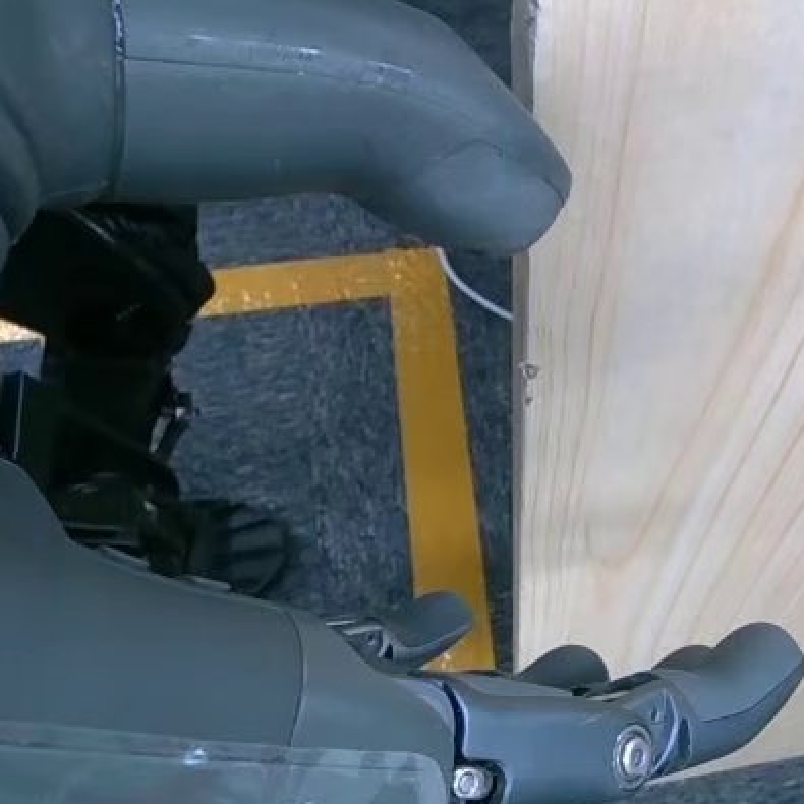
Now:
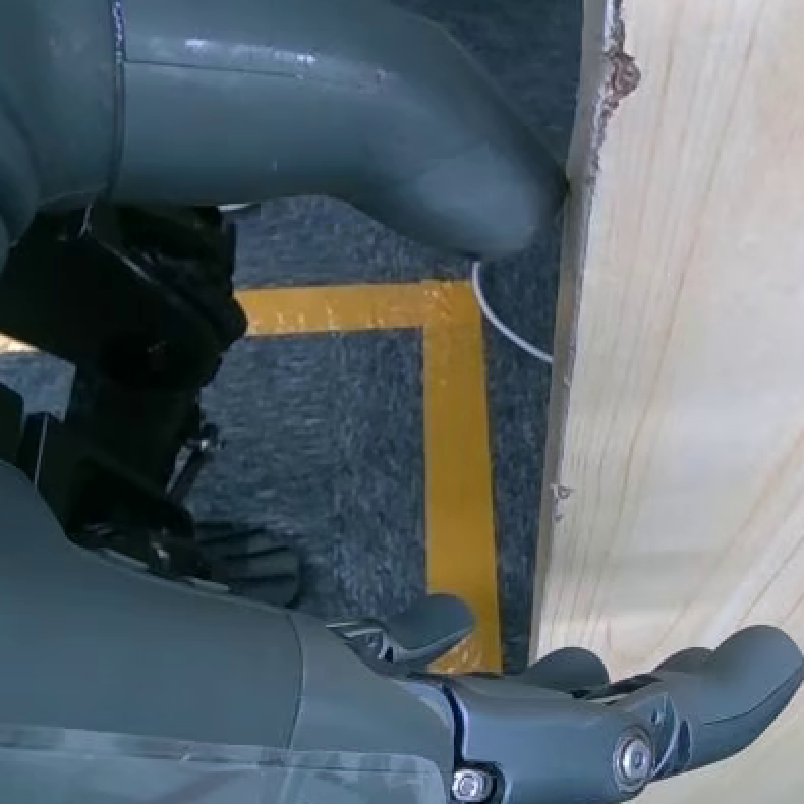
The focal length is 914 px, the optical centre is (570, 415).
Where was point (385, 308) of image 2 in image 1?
[351, 279]
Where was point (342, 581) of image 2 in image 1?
[327, 550]
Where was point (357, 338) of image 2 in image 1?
[325, 311]
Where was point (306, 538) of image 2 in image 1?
[287, 510]
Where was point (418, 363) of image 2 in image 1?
[387, 331]
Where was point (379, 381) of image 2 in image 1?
[350, 352]
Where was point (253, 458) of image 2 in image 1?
[229, 436]
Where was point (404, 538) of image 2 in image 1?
[385, 504]
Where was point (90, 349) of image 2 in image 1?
[58, 318]
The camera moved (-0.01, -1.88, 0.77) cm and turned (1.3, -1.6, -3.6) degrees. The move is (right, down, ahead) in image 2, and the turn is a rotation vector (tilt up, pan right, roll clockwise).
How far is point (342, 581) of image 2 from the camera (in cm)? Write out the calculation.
Same point in image 1: (327, 550)
Lens distortion: small
With the camera's turn undone = (327, 550) rotated by (-1.3, 1.6, 3.6) degrees = (345, 556)
Shift in y = 556 − 581 = -25 px
Pixels from centre = 556 − 415 = 141 px
Depth = (focal length × move down − pixels from centre × move ahead) ÷ shift = (914 × (-1.88) − 141 × 0.77) ÷ (-25) = (-1718.32 − 108.57) ÷ (-25) = -1826.89 ÷ (-25) = 73.1 cm
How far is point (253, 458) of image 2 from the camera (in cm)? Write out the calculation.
Same point in image 1: (229, 436)
Lens distortion: small
With the camera's turn undone = (229, 436) rotated by (-1.3, 1.6, 3.6) degrees = (256, 436)
Shift in y = 436 − 458 = -22 px
Pixels from centre = 436 − 415 = 21 px
Depth = (focal length × move down − pixels from centre × move ahead) ÷ shift = (914 × (-1.88) − 21 × 0.77) ÷ (-22) = (-1718.32 − 16.17) ÷ (-22) = -1734.49 ÷ (-22) = 78.8 cm
